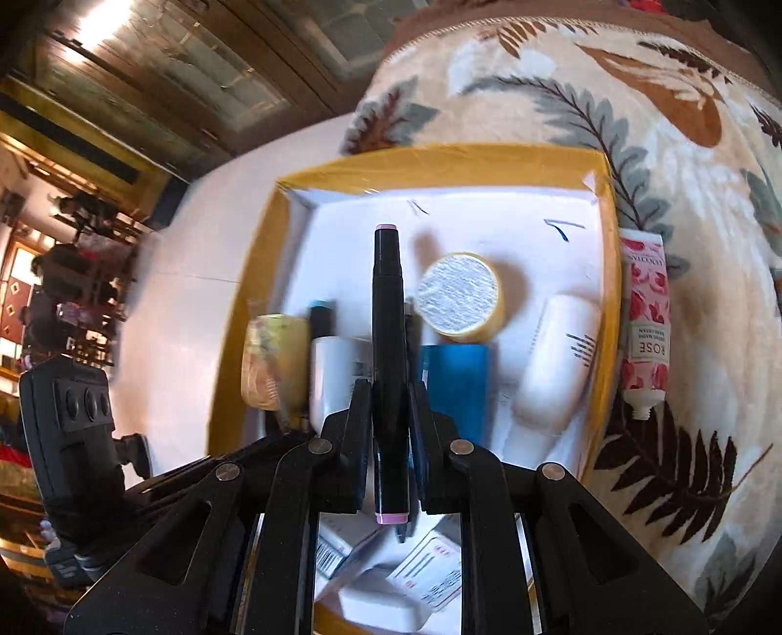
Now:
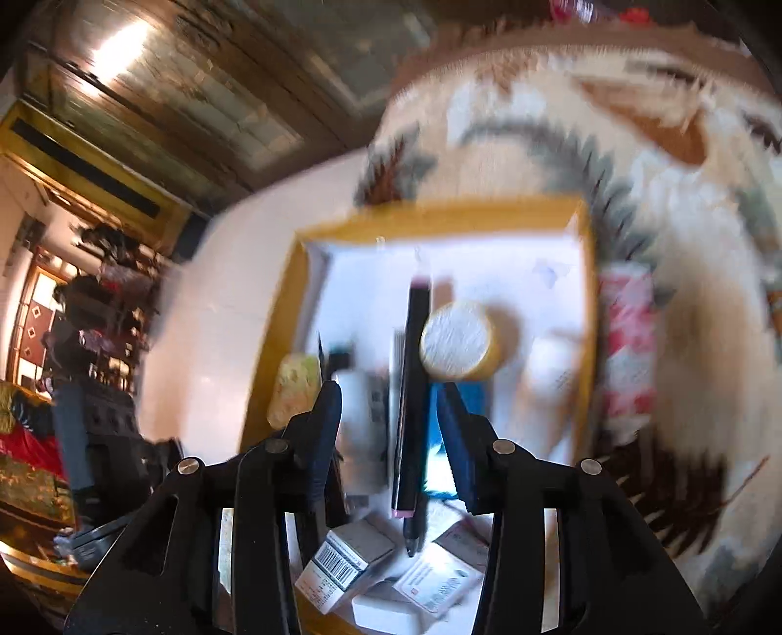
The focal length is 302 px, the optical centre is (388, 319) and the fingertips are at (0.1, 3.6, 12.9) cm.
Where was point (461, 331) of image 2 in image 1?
[464, 285]
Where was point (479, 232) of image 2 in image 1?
[485, 181]
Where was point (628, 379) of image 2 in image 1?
[647, 349]
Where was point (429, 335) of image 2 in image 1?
[426, 289]
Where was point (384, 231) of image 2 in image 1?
[376, 177]
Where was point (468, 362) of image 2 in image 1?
[472, 321]
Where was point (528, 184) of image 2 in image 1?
[538, 137]
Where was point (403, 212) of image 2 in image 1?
[399, 153]
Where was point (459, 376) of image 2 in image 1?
[460, 337]
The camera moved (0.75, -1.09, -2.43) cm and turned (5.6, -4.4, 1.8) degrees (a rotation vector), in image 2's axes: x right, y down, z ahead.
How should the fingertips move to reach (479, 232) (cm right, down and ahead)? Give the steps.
In image 1: (485, 181)
Lens distortion: too large to triangulate
Depth by eye ≈ 18.5 cm
Right of the camera ≈ 6.0 cm
Down from the camera ≈ -5.7 cm
From the fingertips = (right, down, depth) - fingertips = (6.0, -5.7, 18.5) - (0.1, 3.6, 12.9) = (5.9, -9.3, 5.6) cm
If I closed now, would that point be between the fingertips? no
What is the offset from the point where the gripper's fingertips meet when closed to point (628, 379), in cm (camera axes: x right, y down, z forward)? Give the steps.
In image 1: (647, 349)
Lens distortion: too large to triangulate
Depth by eye ≈ 12.0 cm
Right of the camera ≈ 12.7 cm
Down from the camera ≈ 3.2 cm
From the fingertips = (right, down, depth) - fingertips = (12.7, 3.2, 12.0) - (0.1, 3.6, 12.9) = (12.6, -0.4, -0.9) cm
If I closed now, would that point be between the fingertips? no
